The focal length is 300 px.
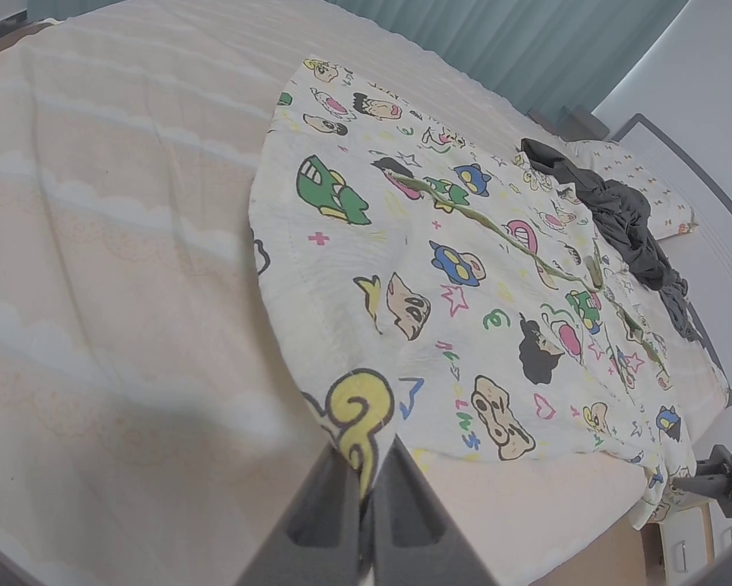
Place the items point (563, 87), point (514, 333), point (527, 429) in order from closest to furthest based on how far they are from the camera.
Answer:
point (527, 429) < point (514, 333) < point (563, 87)

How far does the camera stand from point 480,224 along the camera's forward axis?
0.255 m

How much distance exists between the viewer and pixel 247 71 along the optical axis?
0.833ft

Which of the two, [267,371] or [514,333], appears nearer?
[267,371]

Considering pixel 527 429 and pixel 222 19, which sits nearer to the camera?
pixel 527 429

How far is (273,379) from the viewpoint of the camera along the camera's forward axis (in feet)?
0.381

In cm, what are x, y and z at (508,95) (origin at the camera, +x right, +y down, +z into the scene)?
(81.8, -111.2, 140.7)

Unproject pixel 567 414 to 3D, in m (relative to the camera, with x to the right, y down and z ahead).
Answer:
(0.143, 0.088, 0.184)

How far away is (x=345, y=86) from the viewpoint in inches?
12.45

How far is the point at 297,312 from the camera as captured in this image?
0.094 meters

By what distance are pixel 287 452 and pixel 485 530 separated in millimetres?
106

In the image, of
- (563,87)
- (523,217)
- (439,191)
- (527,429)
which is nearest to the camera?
(527,429)

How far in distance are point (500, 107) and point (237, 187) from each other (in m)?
1.037

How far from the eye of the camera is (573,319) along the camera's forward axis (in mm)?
254

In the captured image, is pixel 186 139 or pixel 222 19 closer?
pixel 186 139

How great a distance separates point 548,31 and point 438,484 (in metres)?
1.942

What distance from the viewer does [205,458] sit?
0.295 ft

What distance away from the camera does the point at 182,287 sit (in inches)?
4.65

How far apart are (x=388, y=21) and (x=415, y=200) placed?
142.7cm

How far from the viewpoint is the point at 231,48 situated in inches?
10.69

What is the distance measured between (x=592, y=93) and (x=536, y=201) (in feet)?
6.290

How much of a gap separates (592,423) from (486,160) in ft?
1.158

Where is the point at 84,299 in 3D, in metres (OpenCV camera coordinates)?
(-0.113, 0.004, 0.094)
